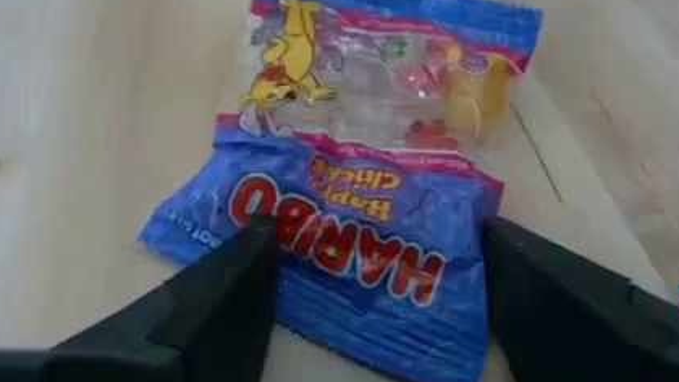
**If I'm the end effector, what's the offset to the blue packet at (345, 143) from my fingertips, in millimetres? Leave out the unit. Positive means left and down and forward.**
7, -17, 13

